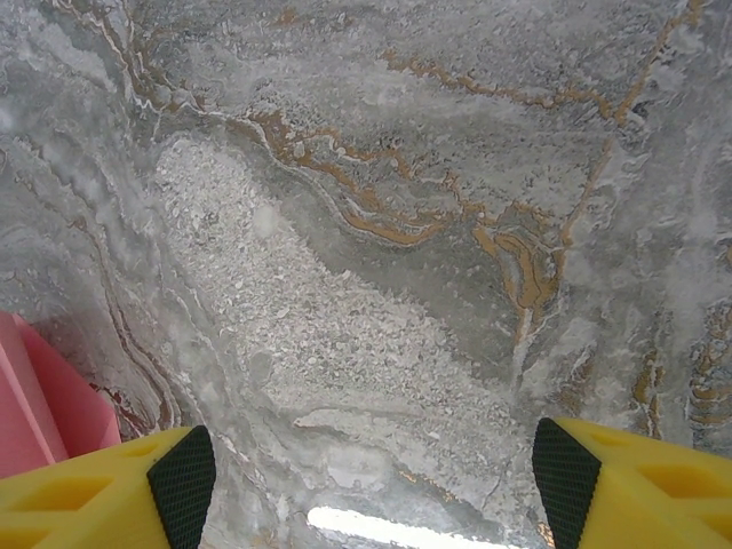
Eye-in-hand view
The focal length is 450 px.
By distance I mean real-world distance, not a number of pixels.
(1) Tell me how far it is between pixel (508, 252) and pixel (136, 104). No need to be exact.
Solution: 174 mm
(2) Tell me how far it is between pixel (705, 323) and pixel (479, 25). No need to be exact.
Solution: 101 mm
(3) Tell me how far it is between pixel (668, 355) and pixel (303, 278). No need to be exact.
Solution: 111 mm
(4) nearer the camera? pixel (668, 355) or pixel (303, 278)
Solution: pixel (668, 355)
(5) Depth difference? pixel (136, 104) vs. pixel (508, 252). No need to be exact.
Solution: 70 mm
